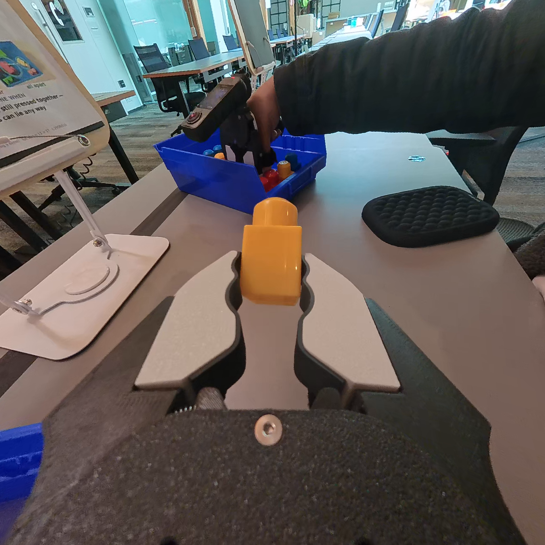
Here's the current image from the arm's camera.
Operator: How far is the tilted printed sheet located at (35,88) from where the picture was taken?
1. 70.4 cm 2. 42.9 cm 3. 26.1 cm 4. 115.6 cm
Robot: 3.
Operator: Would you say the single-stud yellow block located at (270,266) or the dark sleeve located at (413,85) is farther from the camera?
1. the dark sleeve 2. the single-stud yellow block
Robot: 1.
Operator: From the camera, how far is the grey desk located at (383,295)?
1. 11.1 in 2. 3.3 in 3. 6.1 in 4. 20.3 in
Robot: 1.
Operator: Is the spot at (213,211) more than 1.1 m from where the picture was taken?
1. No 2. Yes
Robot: 1.
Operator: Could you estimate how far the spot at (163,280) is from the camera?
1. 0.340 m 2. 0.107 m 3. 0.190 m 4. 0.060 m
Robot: 1.
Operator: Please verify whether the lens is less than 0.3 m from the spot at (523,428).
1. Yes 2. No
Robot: 1.
